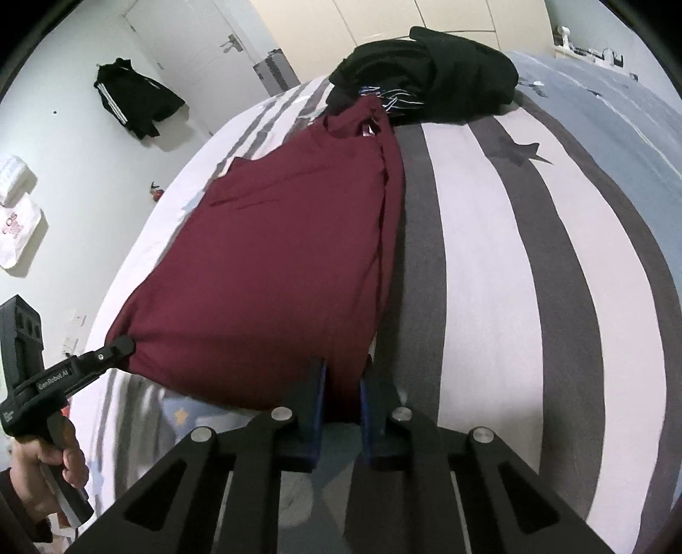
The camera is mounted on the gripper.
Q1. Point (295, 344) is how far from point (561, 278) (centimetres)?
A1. 17.3 centimeters.

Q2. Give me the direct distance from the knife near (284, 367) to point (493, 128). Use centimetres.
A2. No knife in view, so I can't say.

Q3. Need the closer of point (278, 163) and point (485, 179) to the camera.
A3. Point (485, 179).

